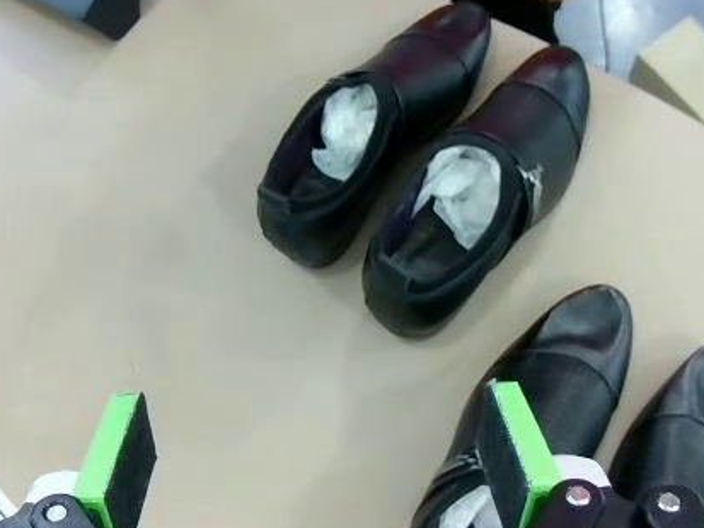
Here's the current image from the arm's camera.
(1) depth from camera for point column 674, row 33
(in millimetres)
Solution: Approximately 1232 millimetres
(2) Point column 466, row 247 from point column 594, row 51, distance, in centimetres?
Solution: Approximately 125.3 centimetres
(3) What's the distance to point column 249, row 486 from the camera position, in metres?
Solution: Approximately 0.428 metres
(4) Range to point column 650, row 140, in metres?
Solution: Approximately 0.467 metres
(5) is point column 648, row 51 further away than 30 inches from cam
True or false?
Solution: True
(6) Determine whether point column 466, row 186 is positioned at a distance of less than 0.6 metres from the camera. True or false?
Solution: True
